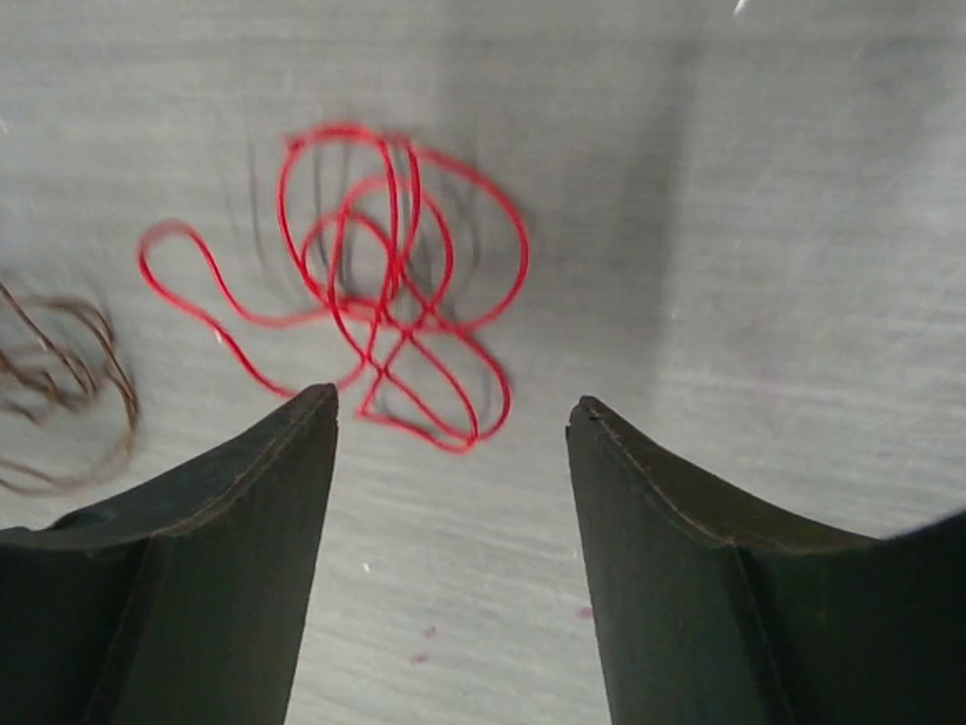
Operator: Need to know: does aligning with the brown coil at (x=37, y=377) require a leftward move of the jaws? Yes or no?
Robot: yes
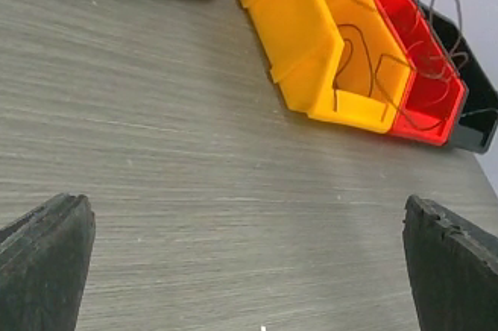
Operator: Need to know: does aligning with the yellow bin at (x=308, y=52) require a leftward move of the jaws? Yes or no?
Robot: no
